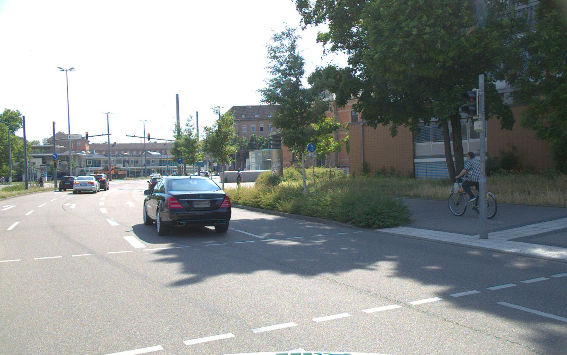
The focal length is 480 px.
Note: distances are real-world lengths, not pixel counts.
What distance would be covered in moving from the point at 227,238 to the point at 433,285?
20.4ft

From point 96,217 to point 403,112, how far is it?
14332 millimetres

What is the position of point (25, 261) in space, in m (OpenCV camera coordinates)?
(-4.86, 1.53, 8.83)

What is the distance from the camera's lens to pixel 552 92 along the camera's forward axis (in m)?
15.9

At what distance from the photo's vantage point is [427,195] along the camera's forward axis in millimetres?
21066

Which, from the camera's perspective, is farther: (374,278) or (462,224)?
(462,224)

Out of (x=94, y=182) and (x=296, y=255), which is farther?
(x=94, y=182)

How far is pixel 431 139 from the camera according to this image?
35.8 metres

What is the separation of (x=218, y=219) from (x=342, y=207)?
436cm

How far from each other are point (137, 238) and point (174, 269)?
4495 mm

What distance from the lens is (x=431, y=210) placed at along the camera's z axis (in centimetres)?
1603

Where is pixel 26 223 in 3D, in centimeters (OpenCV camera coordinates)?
(-888, 158, 1617)

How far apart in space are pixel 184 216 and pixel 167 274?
393 cm

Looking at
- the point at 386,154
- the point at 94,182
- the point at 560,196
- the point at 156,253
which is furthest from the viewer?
the point at 94,182

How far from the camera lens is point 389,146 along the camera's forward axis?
38.4 metres

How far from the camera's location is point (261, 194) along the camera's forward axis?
21.1m

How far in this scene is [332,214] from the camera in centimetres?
1513

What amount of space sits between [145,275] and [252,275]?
1690 millimetres

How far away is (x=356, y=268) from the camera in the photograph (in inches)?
307

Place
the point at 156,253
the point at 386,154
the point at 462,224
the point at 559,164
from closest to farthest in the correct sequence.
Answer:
the point at 156,253 < the point at 462,224 < the point at 559,164 < the point at 386,154

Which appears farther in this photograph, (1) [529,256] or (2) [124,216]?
(2) [124,216]

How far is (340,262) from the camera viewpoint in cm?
833

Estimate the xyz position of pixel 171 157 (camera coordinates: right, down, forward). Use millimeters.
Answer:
(-12376, -1681, 50386)
